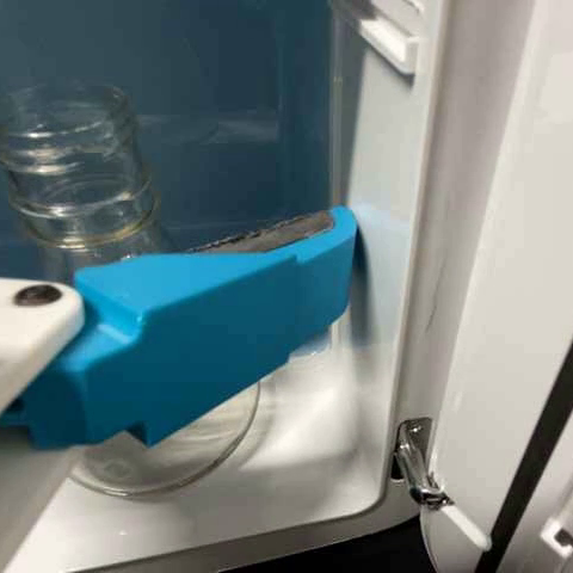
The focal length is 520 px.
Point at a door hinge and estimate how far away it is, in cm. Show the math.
Position in the image: (412, 442)
Edges: (408, 420), (430, 508)
Size in pixels = sqrt((430 - 408)^2 + (508 - 420)^2) = 91 px
True size: about 2.9 cm
Depth = focal length * true size / size in pixels = 520 * 2.9 / 91 = 16.6 cm
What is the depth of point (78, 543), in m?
0.19
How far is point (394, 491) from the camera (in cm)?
19.9
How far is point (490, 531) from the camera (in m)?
0.16
